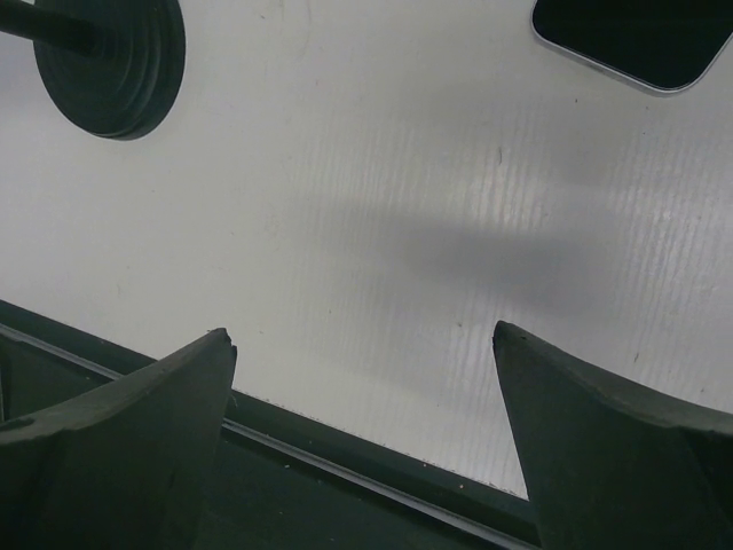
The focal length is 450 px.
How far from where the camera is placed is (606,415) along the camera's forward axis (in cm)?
7.9

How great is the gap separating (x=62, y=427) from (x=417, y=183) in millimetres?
182

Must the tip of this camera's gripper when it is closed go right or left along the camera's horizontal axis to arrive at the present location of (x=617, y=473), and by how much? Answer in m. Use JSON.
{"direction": "right", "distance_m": 0.044}

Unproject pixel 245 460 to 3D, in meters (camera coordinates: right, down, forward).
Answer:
(-0.082, 0.120, 0.299)

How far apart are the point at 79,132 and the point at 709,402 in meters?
0.402

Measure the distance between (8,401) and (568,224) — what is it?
48.7 cm

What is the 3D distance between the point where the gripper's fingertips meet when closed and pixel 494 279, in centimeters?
9.2

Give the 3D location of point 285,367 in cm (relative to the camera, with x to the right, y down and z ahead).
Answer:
(-5.0, 5.3, 27.4)

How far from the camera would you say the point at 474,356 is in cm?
22.5

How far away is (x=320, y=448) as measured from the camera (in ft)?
0.906

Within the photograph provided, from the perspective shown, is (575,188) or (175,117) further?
(175,117)

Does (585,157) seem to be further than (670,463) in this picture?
Yes

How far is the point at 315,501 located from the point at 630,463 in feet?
0.806

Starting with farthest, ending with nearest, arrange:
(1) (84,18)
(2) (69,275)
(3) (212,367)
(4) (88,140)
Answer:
(2) (69,275)
(4) (88,140)
(1) (84,18)
(3) (212,367)

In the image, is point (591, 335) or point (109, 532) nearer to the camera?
point (109, 532)

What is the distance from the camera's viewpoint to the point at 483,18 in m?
0.197

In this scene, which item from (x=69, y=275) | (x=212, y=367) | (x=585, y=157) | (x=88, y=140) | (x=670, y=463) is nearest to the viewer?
(x=670, y=463)

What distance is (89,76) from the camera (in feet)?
0.910

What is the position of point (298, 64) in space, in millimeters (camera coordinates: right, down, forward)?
(-37, -115, 236)

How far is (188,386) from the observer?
0.110m

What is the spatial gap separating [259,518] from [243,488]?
0.074 feet

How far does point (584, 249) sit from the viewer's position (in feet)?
0.643

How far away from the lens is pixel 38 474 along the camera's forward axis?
2.42 inches

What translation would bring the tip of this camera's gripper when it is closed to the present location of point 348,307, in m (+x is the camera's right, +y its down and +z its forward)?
(-0.009, -0.003, 0.100)

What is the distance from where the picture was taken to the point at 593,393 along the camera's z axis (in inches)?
3.39

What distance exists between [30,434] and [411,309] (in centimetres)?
18.3

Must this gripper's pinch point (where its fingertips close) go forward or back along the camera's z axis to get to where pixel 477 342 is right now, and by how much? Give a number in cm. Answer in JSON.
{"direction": "forward", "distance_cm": 7.3}
